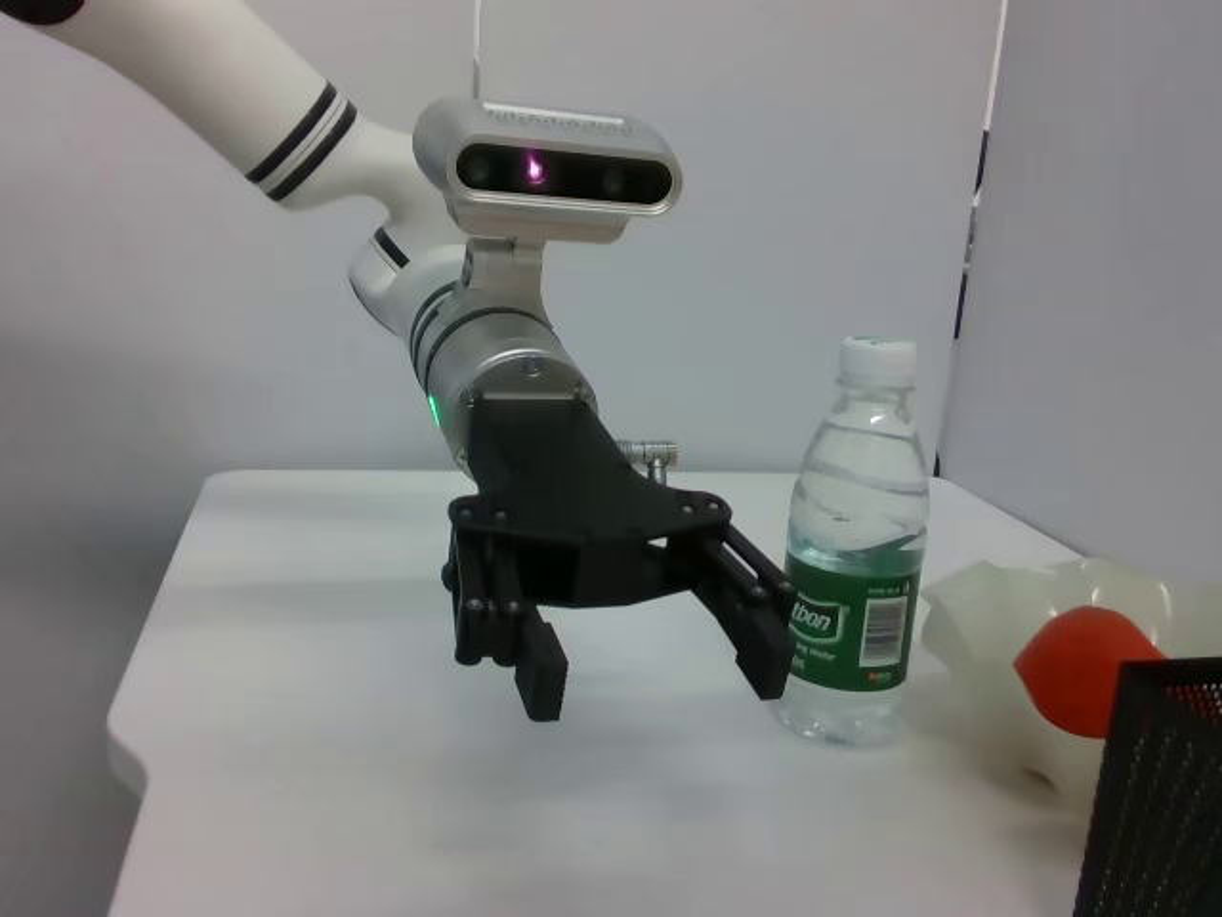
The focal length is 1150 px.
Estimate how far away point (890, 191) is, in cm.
94.7
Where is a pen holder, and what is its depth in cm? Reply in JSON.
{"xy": [1156, 803], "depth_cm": 33.5}
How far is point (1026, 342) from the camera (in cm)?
89.3
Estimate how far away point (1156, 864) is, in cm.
33.5
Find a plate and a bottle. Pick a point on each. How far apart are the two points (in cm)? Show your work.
Plate: pixel (984, 621), depth ≈ 57.2 cm
Bottle: pixel (854, 575), depth ≈ 49.4 cm
Difference across the image ≈ 8.5 cm
Depth difference = 57.2 - 49.4 = 7.8 cm
Straight-line distance = √(difference across the image² + depth difference²) = √(8.5² + 7.8²) = 11.5 cm
